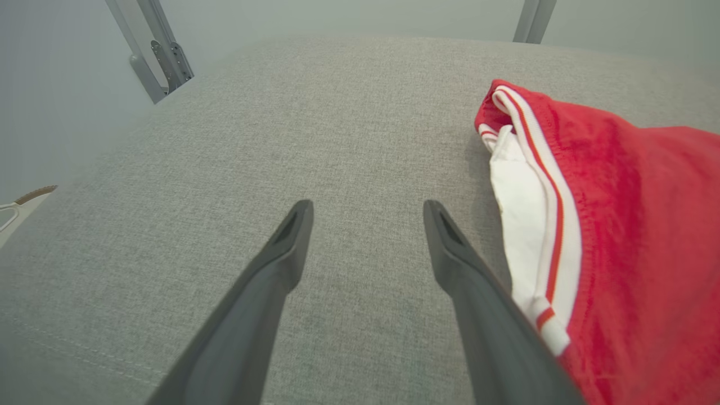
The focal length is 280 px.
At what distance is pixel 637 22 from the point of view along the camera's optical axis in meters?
0.593

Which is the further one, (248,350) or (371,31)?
(371,31)

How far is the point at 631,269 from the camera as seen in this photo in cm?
11.7

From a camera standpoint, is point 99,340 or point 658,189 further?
point 99,340

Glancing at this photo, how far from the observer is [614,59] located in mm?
322

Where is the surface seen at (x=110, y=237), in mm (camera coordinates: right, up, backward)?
(-173, -31, -183)

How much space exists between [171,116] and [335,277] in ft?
0.838

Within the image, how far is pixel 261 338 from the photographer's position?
6.8 centimetres

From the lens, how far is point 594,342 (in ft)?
0.362

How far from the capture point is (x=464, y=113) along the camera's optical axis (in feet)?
0.802

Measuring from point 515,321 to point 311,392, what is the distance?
11.5cm

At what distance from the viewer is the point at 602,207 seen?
13.8 cm

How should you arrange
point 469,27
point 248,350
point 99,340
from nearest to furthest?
point 248,350 < point 99,340 < point 469,27

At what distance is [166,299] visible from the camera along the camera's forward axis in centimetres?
15.8

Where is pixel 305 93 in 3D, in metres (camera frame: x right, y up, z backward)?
(-0.056, 0.102, -0.283)

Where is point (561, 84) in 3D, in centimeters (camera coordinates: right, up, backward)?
(20.7, 11.1, -27.4)

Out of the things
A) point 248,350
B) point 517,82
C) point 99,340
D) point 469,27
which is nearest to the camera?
point 248,350

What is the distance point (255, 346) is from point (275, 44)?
45.4cm

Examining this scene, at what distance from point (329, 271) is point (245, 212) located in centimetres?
7.4

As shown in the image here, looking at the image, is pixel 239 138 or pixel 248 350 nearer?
pixel 248 350

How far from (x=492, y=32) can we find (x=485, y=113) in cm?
64.0

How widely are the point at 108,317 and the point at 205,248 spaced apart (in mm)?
67

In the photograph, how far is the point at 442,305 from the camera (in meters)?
0.147
